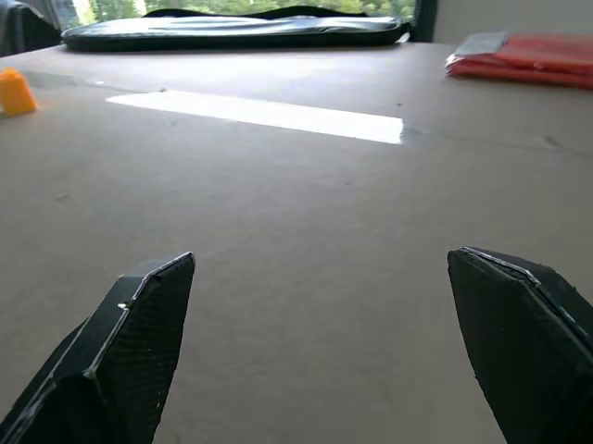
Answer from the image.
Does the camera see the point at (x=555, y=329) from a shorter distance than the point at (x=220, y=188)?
Yes.

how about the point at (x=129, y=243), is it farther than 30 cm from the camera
No.

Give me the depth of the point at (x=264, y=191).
24.6 cm.

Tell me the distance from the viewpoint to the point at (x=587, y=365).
5.6 cm.

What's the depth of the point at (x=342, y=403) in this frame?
12.4 cm.

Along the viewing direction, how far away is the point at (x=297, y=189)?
24.4 cm.

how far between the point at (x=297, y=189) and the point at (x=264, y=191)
2.2 cm.

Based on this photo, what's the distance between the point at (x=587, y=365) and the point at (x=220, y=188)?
22.3 cm.

